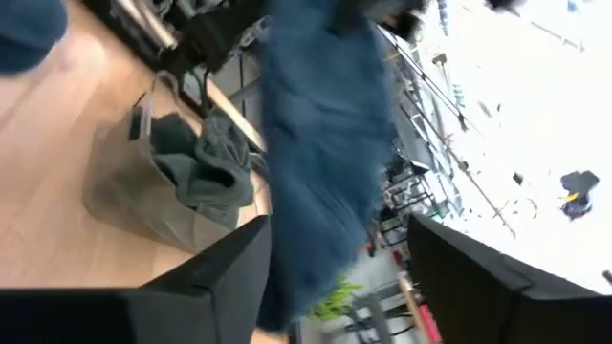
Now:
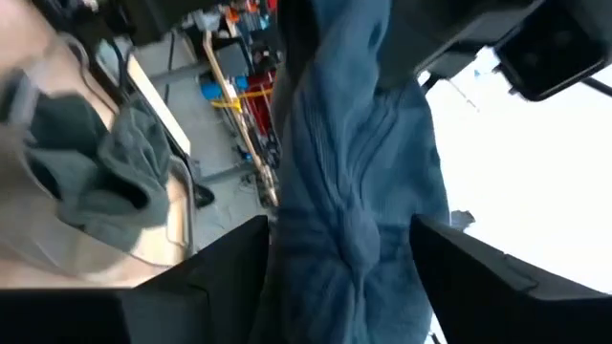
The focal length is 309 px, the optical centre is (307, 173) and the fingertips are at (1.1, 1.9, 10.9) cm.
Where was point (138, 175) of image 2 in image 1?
[224, 163]
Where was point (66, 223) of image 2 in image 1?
[185, 205]
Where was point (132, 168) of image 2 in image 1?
[220, 159]
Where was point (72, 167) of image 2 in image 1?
[180, 164]
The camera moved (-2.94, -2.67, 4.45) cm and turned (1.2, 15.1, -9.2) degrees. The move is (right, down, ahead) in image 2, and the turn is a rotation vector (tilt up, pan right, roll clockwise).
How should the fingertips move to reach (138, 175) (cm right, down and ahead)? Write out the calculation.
Match in image 1: (224, 163)
Lens distortion: small
With the camera's turn undone = (224, 163) rotated by (-1.2, -15.1, 9.2) degrees = (131, 147)
Parallax in y = 147 − 175 = -28 px
Pixels from centre = 147 − 173 = -26 px
Depth = (focal length × move down − pixels from centre × move ahead) / parallax = (309 × (-2.67) − (-26) × 4.45) / (-28) = (-825.03 − (-115.7)) / (-28) = -709.33 / (-28) = 25.3 cm
Right of the camera ≈ -14.0 cm
Down from the camera ≈ 0.2 cm
Offset = (right, down, depth) − fingertips = (-14.0, 0.2, 25.3) − (1.1, 1.9, 10.9) = (-15.1, -1.7, 14.4) cm
Is that point where the fingertips would close? no
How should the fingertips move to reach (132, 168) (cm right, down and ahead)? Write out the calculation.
Match in image 1: (220, 159)
Lens distortion: small
With the camera's turn undone = (220, 159) rotated by (-1.2, -15.1, 9.2) degrees = (127, 142)
Parallax in y = 142 − 168 = -26 px
Pixels from centre = 142 − 173 = -31 px
Depth = (focal length × move down − pixels from centre × move ahead) / parallax = (309 × (-2.67) − (-31) × 4.45) / (-26) = (-825.03 − (-137.95)) / (-26) = -687.08 / (-26) = 26.4 cm
Right of the camera ≈ -15.2 cm
Down from the camera ≈ -0.4 cm
Offset = (right, down, depth) − fingertips = (-15.2, -0.4, 26.4) − (1.1, 1.9, 10.9) = (-16.3, -2.3, 15.5) cm
Is that point where the fingertips would close? no
